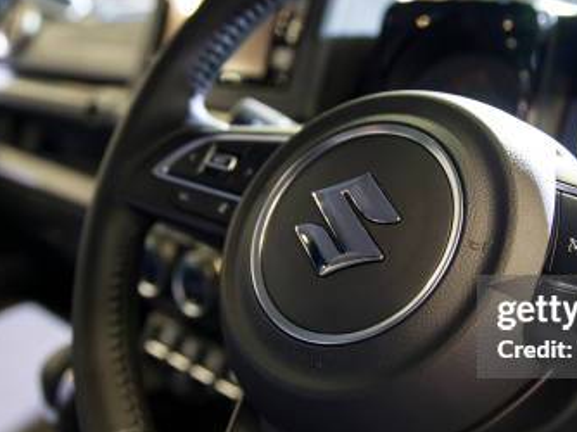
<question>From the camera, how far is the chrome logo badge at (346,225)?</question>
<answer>19.8 inches</answer>
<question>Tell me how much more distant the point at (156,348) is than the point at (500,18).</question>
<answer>5.9 inches</answer>
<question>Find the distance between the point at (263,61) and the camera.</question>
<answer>40.3 inches</answer>
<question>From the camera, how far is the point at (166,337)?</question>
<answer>39.1 inches</answer>
